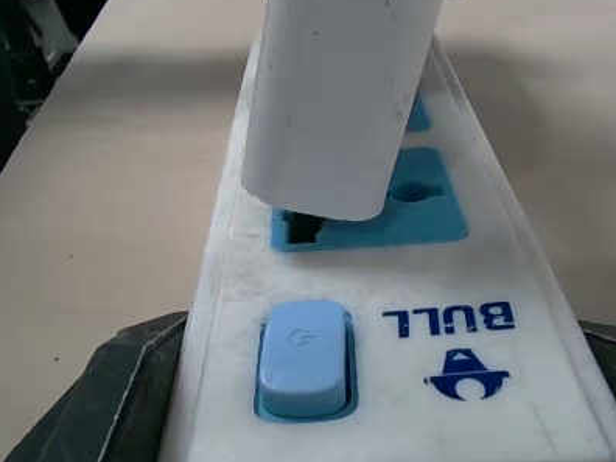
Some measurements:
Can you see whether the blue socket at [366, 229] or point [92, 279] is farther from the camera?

point [92, 279]

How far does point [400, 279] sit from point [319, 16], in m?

about 0.036 m

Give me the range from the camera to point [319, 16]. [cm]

about 7.6 cm

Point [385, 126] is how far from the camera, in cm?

about 8.3 cm

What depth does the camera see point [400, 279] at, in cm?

about 8.6 cm

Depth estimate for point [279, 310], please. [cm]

about 7.9 cm

